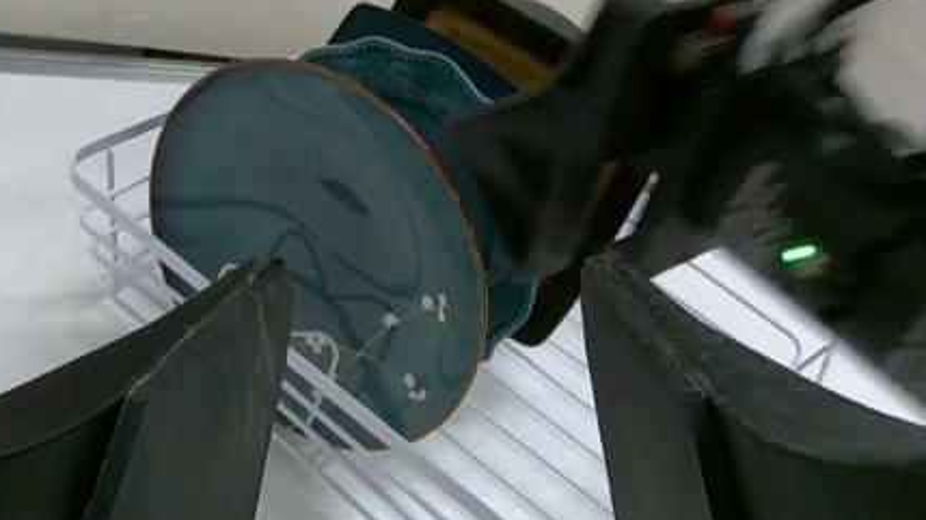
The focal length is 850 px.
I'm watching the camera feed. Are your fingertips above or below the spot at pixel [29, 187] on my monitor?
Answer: Below.
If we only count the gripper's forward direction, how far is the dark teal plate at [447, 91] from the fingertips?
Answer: Approx. 234 mm.
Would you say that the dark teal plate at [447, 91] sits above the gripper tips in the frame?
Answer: Yes.
